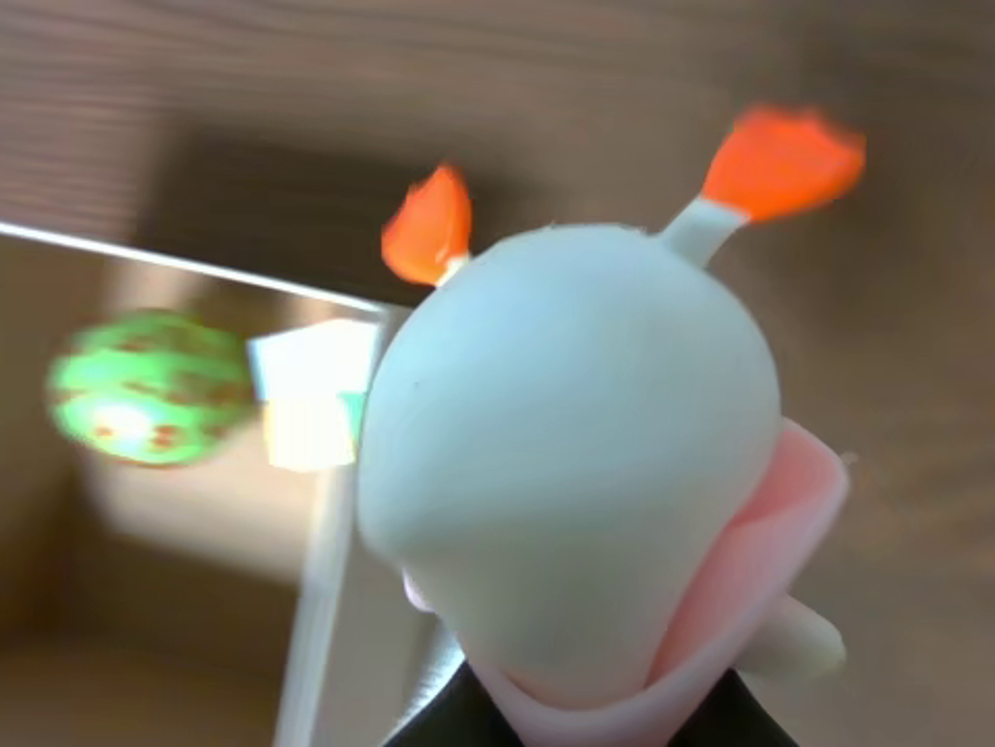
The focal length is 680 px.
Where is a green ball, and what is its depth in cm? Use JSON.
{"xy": [152, 397], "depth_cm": 24.9}
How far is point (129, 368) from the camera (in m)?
0.25
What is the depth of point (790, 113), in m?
0.28
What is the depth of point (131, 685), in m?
0.29
